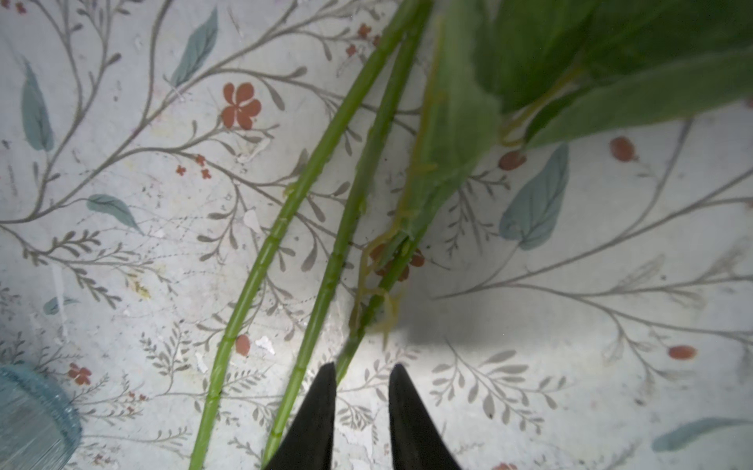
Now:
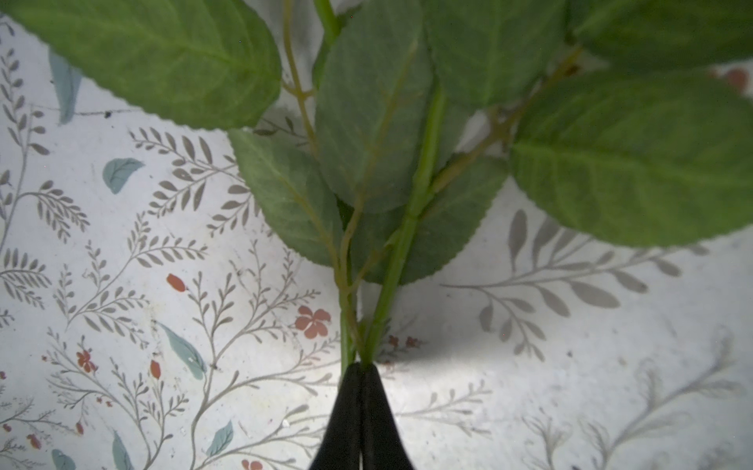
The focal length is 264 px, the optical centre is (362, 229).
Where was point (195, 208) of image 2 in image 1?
out of view
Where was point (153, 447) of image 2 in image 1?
[88, 88]
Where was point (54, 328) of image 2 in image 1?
out of view
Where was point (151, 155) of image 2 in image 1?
out of view
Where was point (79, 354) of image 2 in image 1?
out of view
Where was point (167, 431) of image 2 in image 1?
[113, 50]
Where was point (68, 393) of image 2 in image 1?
out of view
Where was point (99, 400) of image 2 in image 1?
[6, 5]
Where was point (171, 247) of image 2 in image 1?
out of view
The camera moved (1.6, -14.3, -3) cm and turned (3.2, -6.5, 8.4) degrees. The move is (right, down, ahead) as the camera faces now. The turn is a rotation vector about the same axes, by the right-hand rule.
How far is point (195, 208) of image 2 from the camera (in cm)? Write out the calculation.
Same point in image 1: out of view, so can't triangulate
Depth by eye ≈ 10.4 cm
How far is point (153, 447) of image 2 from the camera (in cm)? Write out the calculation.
Same point in image 1: (88, 88)
Lens distortion: small, but non-square pixels can throw off triangulation
Depth by eye ≈ 14.5 cm
